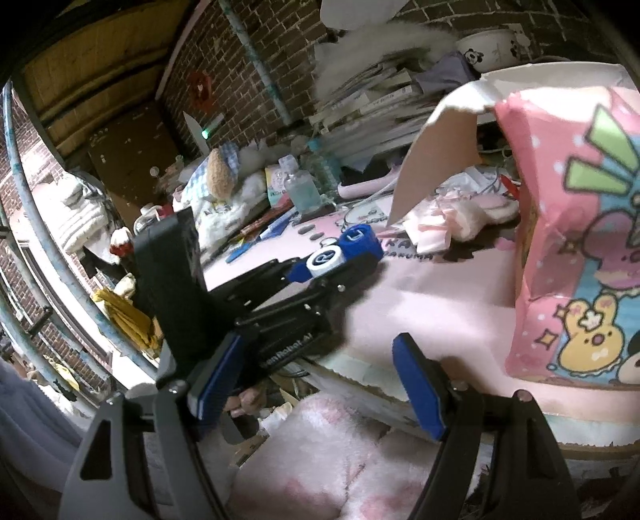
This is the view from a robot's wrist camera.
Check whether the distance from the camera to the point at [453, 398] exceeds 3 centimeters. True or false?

True.

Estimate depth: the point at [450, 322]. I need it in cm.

It's roughly 14.2 centimeters from the lens.

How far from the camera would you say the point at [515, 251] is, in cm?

Approximately 14.5 centimeters.

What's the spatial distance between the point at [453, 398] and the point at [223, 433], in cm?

I get 20.7 centimeters.

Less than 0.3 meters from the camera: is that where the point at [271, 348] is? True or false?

True.

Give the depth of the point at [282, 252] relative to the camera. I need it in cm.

Around 34.0 centimeters.

